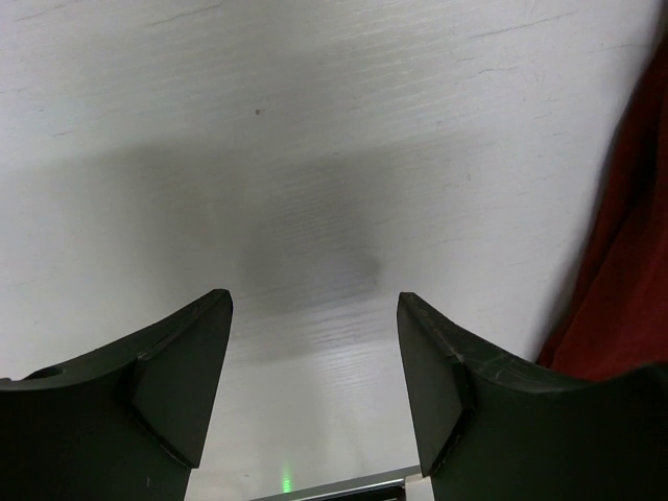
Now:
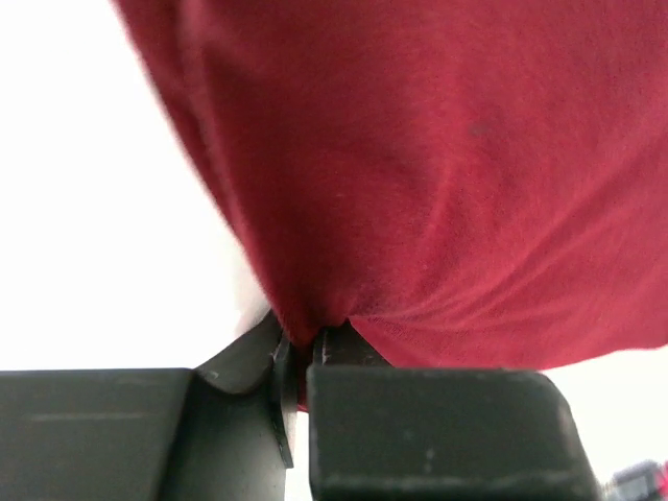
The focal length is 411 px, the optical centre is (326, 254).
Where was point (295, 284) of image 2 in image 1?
moved
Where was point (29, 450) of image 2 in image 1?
on the gripper
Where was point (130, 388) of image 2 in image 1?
on the gripper
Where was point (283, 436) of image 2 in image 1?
on the gripper
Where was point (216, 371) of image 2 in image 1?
on the gripper
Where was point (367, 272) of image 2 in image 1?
moved
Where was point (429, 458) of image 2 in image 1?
on the gripper
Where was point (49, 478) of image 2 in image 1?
on the gripper
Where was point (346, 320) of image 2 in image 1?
on the gripper
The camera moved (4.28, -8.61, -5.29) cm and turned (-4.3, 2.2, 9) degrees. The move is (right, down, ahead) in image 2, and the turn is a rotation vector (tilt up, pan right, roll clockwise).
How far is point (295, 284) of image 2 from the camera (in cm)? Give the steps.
Same point in image 1: it moved, so can't triangulate
Estimated depth: about 12.1 cm
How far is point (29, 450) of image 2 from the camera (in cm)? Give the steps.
Same point in image 1: it moves with the camera, so can't triangulate
Estimated depth: about 3.0 cm
